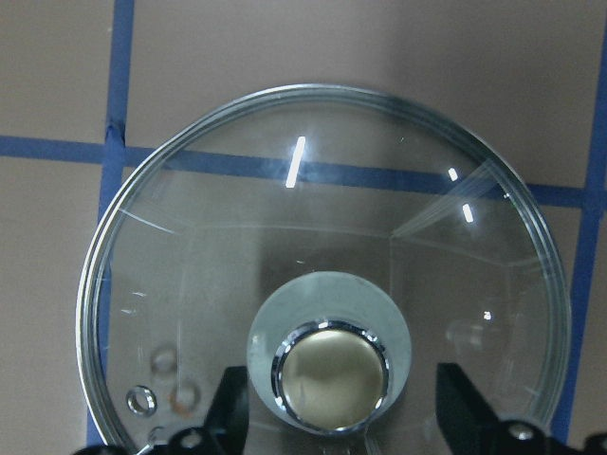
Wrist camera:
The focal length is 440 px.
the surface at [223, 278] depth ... 21.7 cm
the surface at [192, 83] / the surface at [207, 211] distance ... 6.2 cm
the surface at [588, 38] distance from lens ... 21.1 cm
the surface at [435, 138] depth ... 21.3 cm
